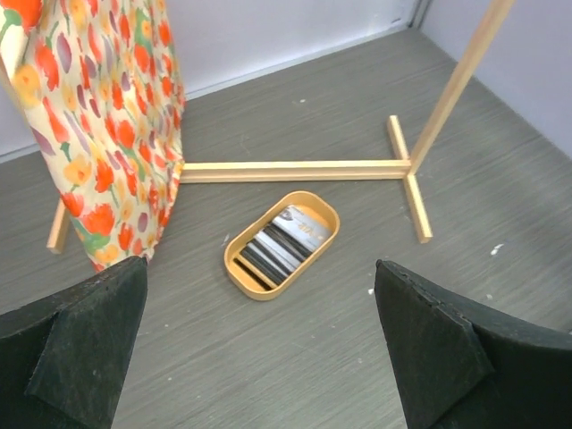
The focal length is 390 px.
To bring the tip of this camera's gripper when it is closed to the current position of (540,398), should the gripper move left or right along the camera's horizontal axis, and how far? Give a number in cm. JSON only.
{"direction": "right", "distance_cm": 5.0}

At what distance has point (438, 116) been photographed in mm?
577

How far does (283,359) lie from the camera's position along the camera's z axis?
534mm

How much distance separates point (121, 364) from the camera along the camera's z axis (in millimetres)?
118

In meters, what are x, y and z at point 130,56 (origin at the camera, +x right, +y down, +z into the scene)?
(-0.192, -0.194, 0.465)

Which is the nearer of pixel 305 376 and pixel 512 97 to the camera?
pixel 305 376

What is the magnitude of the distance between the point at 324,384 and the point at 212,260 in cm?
24.4

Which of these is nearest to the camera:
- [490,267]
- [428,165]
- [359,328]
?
[359,328]

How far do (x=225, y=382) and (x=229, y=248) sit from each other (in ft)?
0.606

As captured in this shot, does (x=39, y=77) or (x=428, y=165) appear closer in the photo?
(x=39, y=77)

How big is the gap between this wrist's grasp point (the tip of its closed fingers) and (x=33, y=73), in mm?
253

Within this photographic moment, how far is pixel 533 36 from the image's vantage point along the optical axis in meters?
0.773

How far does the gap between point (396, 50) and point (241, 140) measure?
452 millimetres

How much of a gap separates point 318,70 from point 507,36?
39.0 centimetres

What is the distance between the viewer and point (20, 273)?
1.861 feet

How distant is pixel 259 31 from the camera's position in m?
0.779

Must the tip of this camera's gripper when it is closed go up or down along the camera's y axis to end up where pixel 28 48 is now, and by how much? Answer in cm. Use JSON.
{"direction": "up", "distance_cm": 13.9}

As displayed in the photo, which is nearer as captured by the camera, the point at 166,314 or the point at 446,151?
the point at 166,314

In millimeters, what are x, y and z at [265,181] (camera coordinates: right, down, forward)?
(-37, -58, 686)

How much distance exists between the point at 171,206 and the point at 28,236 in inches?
9.68

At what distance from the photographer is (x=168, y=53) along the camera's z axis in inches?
23.65

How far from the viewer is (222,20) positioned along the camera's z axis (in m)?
0.719

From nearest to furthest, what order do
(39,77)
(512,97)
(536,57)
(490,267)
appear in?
1. (39,77)
2. (490,267)
3. (536,57)
4. (512,97)

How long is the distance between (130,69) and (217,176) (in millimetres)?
237

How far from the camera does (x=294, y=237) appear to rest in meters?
0.608

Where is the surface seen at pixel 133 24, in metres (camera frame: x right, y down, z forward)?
(-0.189, -0.235, 0.467)

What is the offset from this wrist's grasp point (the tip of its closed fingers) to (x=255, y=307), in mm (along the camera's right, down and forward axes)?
(-36, 118, 420)
